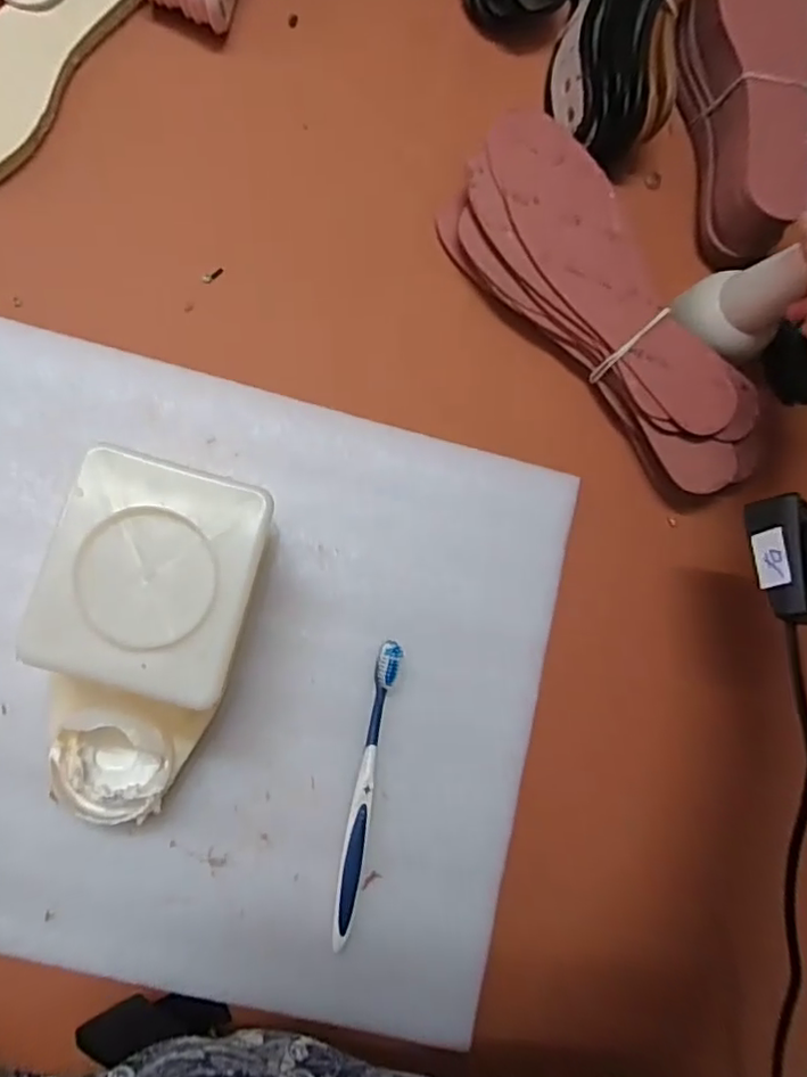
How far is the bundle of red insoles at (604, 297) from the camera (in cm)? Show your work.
Edge pixels: (472, 159), (758, 458)
Physical span ~ 30.3 cm
Apparent span = sqrt((758 - 472)**2 + (458 - 159)**2) = 414 px
Focal length ~ 660 px
Distance from the camera = focal length * physical span / apparent span = 660 * 30.3 / 414 = 48.3 cm
